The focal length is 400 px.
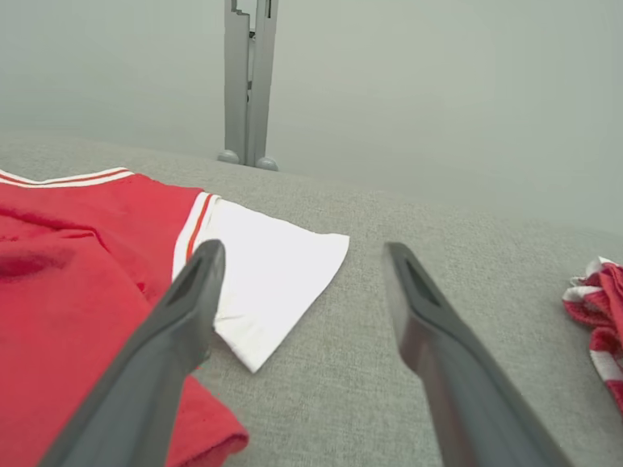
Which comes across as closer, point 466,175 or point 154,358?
point 154,358

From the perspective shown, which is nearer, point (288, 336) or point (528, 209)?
point (288, 336)

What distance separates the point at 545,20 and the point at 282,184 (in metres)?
0.468

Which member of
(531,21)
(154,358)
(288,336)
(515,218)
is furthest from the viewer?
(531,21)

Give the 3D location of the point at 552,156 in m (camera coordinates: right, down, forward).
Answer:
(0.398, -0.127, 0.672)

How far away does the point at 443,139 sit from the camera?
67.0 cm

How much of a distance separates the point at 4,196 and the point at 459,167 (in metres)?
0.648

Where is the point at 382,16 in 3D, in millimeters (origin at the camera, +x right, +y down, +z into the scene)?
(102, -316, 570)

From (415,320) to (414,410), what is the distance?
14.9 centimetres

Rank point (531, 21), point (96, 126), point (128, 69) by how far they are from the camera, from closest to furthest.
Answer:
1. point (531, 21)
2. point (128, 69)
3. point (96, 126)

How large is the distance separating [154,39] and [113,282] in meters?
0.563

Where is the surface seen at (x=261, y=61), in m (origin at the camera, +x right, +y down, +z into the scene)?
(-0.079, -0.274, 0.620)

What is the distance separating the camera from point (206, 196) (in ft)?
1.044

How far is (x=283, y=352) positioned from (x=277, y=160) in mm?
534

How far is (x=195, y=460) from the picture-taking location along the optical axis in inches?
6.05

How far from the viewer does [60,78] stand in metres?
0.650

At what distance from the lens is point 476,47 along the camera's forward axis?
58.5cm

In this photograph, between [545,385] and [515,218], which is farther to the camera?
[515,218]

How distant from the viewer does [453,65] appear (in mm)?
602

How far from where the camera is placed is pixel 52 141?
0.392 meters

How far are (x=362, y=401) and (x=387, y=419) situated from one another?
1.5 cm

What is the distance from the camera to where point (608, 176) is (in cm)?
68.3

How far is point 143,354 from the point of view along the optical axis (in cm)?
7.1
